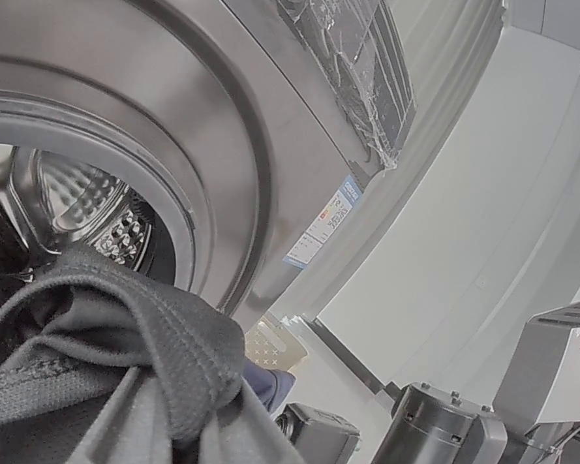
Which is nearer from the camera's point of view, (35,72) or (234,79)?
(35,72)

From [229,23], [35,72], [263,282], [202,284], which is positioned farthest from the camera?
[263,282]

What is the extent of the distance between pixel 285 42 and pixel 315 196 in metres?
0.161

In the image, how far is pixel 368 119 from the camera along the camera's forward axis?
0.293 metres

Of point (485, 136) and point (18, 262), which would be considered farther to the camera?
point (485, 136)

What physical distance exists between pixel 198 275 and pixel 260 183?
0.310 ft

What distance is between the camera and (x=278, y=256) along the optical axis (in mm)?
348

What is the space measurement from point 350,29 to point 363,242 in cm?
234.6

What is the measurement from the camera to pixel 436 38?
61.55 inches

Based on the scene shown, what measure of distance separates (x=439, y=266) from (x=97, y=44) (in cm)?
253.4

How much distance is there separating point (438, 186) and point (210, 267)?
2.432 m

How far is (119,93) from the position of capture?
0.147 metres

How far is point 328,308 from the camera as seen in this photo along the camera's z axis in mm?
2596

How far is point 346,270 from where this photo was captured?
2549 mm

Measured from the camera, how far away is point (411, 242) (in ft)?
8.032

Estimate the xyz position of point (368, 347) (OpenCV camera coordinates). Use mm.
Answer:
(570, 811, 2469)

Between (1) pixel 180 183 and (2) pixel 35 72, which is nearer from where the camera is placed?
(2) pixel 35 72

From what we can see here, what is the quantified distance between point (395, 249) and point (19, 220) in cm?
237.4

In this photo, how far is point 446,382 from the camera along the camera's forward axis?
2.313 m

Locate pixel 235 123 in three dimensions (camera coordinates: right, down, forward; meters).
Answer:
(-0.033, -0.069, 0.209)

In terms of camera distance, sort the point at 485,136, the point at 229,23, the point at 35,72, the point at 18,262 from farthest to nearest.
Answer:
1. the point at 485,136
2. the point at 18,262
3. the point at 229,23
4. the point at 35,72

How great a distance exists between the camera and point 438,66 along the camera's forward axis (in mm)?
1756

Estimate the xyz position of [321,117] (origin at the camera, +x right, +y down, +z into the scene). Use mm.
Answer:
(27, -86, 257)
